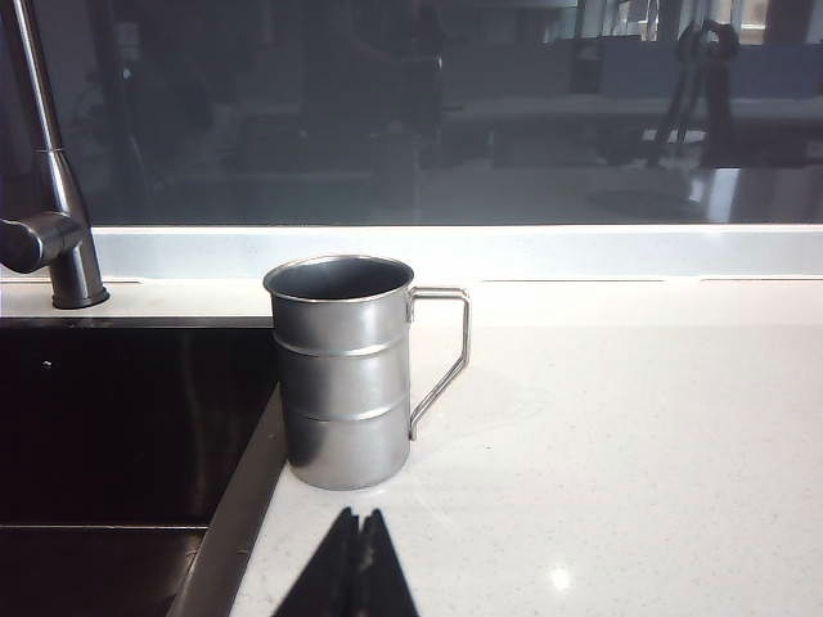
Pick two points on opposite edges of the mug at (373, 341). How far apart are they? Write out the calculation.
True size ≈ 11.9 cm
Edges: (361, 256), (392, 474)
Size in the image = √((392 − 361)² + (474 − 256)²) = 220 px
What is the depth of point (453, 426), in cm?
35.7
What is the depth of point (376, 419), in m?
0.291
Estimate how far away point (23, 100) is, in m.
0.504
